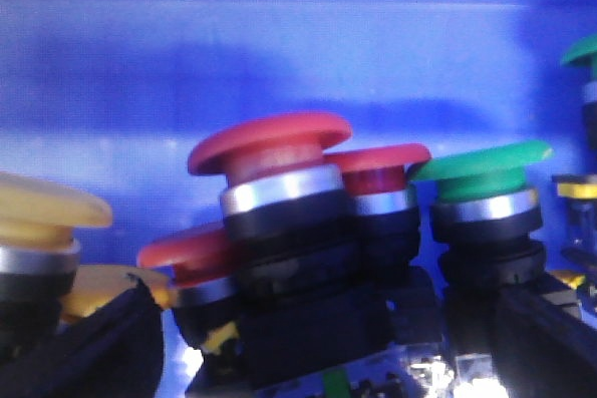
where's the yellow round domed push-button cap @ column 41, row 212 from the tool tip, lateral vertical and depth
0.056 m to the left, then 0.036 m up, then 0.002 m back
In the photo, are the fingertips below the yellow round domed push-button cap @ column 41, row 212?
yes
